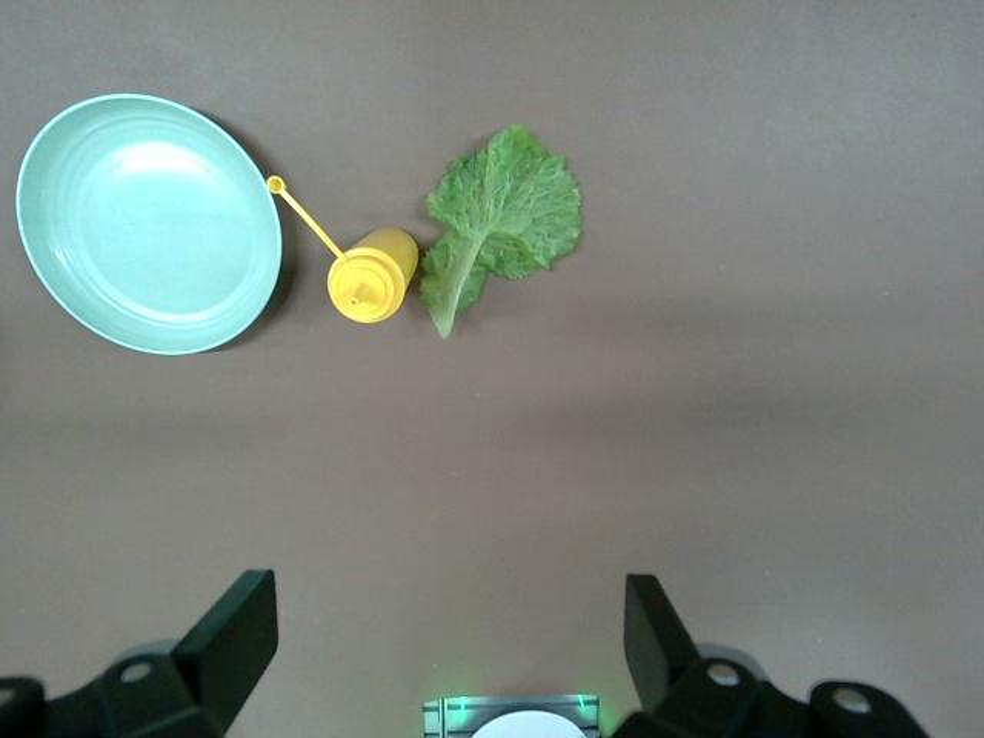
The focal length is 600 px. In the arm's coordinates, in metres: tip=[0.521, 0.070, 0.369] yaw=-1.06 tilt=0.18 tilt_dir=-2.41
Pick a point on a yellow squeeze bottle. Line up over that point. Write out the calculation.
Yellow squeeze bottle: pixel (372, 277)
Going straight down, the gripper lands at: (462, 319)
Error right in the image ≈ -0.051 m
Error up in the image ≈ 0.057 m
Image right, in the arm's axes = (cos(yaw), sin(yaw)) = (cos(-1.06), sin(-1.06)) = (0.489, -0.872)
Image up, in the arm's axes = (-sin(yaw), cos(yaw)) = (0.872, 0.489)
Move = error right × image right + error up × image up = -0.051 × (0.489, -0.872) + 0.057 × (0.872, 0.489) = (0.025, 0.072) m
New position = tip + move = (0.521, 0.070) + (0.025, 0.072) = (0.546, 0.142) m
Distance to move = √(0.025² + 0.072²) = 0.076 m
Already lined up (within 0.02 m)? 0.076 ≥ 0.02, so no
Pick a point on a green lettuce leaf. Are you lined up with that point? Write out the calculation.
Green lettuce leaf: pixel (500, 216)
Going straight down, the gripper lands at: (462, 319)
Error right in the image ≈ 0.032 m
Error up in the image ≈ 0.088 m
Image right, in the arm's axes = (cos(yaw), sin(yaw)) = (cos(-1.06), sin(-1.06)) = (0.489, -0.872)
Image up, in the arm's axes = (-sin(yaw), cos(yaw)) = (0.872, 0.489)
Move = error right × image right + error up × image up = 0.032 × (0.489, -0.872) + 0.088 × (0.872, 0.489) = (0.092, 0.015) m
New position = tip + move = (0.521, 0.070) + (0.092, 0.015) = (0.613, 0.085) m
Distance to move = √(0.092² + 0.015²) = 0.093 m
Lined up (within 0.02 m)? 0.093 ≥ 0.02, so no
